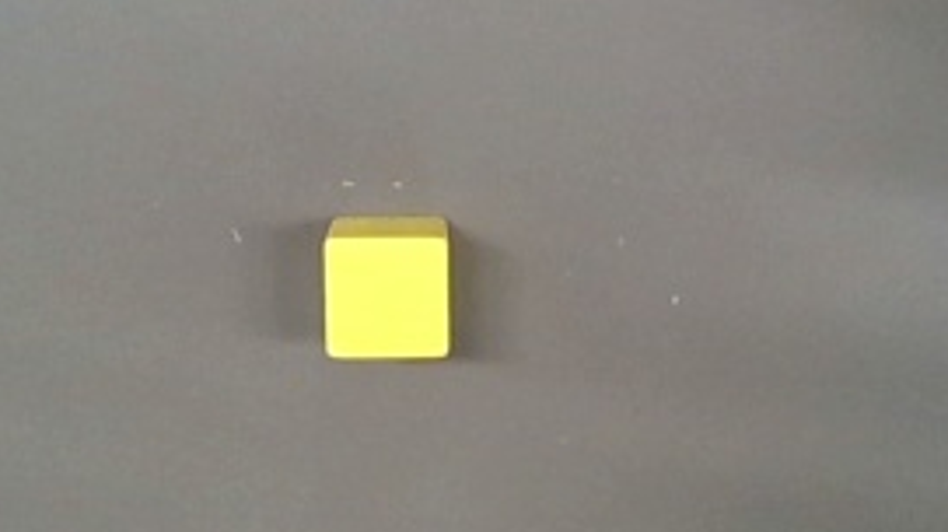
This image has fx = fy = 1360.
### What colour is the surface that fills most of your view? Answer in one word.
Grey

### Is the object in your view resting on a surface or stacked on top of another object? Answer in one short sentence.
It is resting on a flat surface.

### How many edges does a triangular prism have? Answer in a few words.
Nine edges

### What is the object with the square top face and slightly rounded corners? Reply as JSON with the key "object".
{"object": "block"}

### The yellow block @ (383, 292): how wide? (Unit: centimetres)
The width across the yellow block @ (383, 292) works out to 5.3cm.

